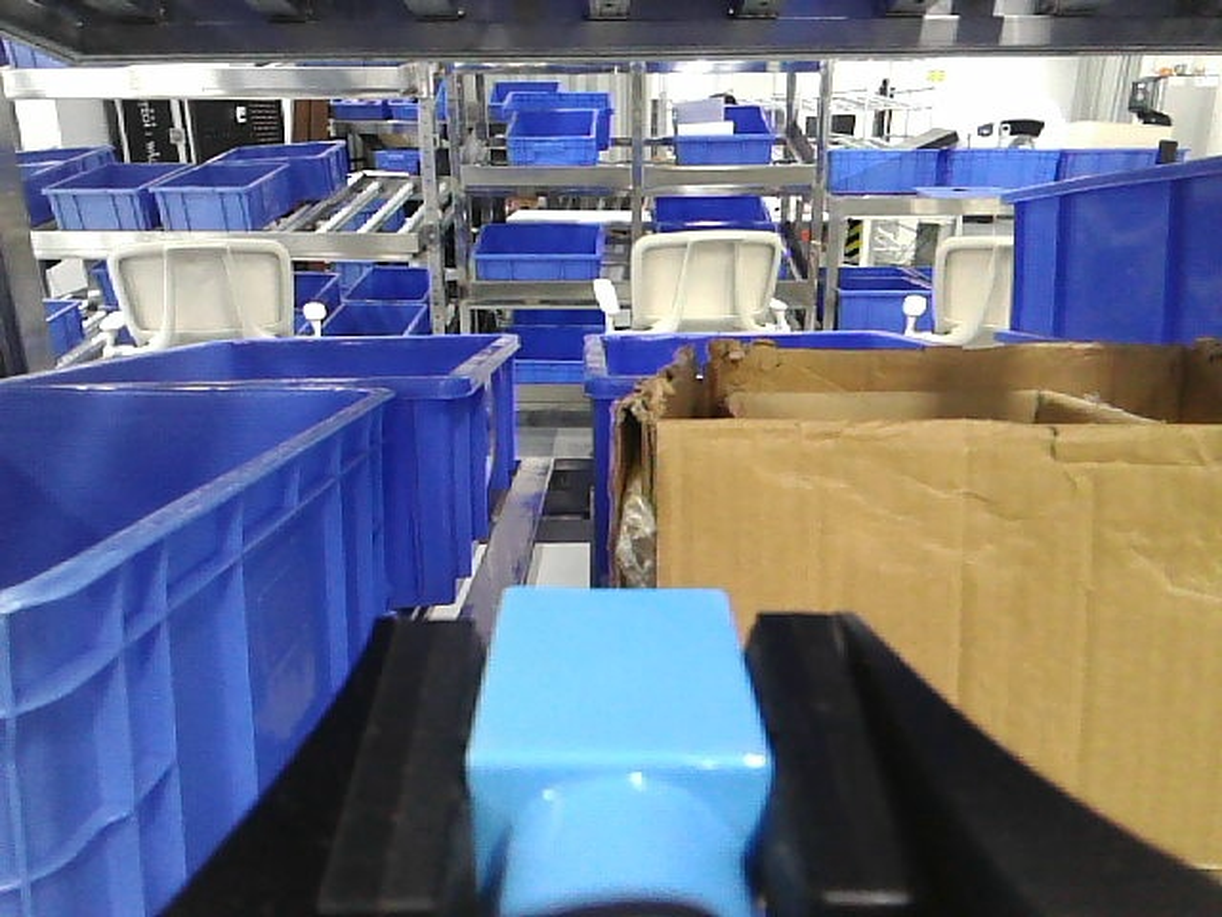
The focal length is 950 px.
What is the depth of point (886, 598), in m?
0.334
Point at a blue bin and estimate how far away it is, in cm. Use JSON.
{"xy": [193, 593], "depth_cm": 32.1}
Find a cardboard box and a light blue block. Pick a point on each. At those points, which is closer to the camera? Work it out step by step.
Cardboard box: pixel (1037, 562), depth ≈ 32.6 cm
Light blue block: pixel (621, 763), depth ≈ 8.7 cm
Depths: 8.7 < 32.6
Closer: light blue block
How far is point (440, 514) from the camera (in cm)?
66.4
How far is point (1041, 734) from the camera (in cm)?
33.5
